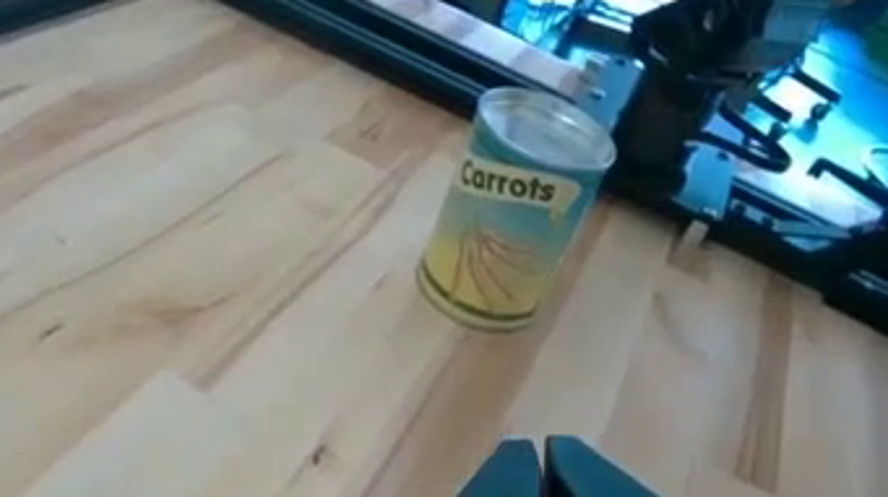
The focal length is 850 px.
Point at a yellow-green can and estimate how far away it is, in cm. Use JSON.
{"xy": [537, 162], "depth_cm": 36.9}
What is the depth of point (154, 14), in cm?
55.7
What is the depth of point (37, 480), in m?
0.285
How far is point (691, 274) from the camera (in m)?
0.529
